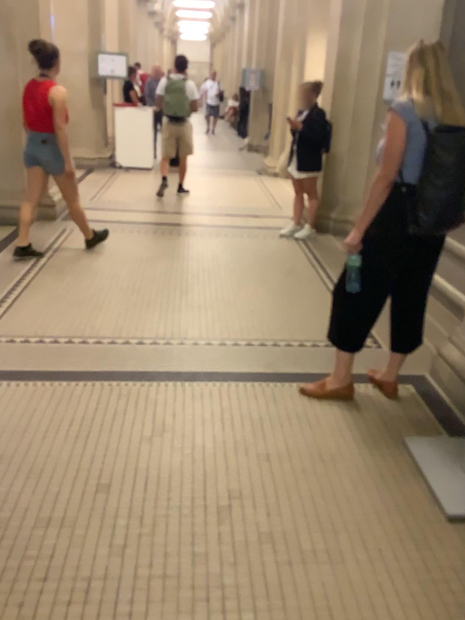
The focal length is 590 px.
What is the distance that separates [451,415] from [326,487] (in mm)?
848

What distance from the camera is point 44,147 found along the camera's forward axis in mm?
4570

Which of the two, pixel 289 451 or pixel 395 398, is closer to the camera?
pixel 289 451

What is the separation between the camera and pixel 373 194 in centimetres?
260

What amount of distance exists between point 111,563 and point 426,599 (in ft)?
3.18

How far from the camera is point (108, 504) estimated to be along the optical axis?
2123 millimetres

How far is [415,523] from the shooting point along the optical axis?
2.11m

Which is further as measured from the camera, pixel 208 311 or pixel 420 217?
pixel 208 311

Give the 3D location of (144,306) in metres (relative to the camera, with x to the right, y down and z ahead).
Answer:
(-0.58, -0.03, 3.92)

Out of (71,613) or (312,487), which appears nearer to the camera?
(71,613)

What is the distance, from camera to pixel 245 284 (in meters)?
4.42

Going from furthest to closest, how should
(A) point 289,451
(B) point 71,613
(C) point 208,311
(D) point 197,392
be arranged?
(C) point 208,311 > (D) point 197,392 > (A) point 289,451 > (B) point 71,613

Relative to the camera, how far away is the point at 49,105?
4.52 meters

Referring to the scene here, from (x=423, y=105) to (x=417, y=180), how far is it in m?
0.31

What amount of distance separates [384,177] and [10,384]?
2013 mm

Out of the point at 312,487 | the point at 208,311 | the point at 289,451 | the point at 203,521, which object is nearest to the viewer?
the point at 203,521

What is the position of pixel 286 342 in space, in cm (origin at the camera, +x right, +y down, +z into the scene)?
(32, 19, 349)

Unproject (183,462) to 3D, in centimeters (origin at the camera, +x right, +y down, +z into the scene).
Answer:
(-19, 61, 238)

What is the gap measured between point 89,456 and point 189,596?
0.79 metres

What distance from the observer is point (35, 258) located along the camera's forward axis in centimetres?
471

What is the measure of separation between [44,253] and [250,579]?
12.0 ft

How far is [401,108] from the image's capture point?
251 centimetres

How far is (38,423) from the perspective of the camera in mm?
2567
